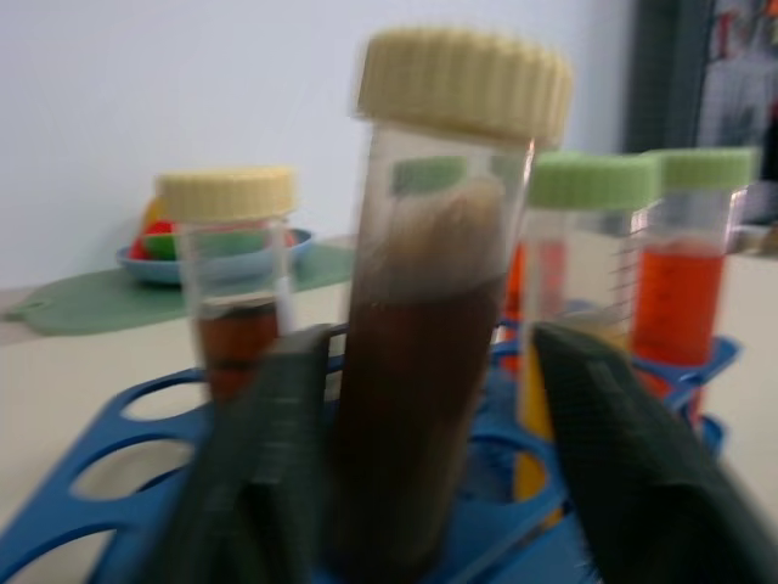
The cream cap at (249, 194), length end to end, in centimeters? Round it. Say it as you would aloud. three centimetres
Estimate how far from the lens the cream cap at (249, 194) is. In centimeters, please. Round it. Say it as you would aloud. twelve centimetres
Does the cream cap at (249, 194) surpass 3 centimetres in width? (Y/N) N
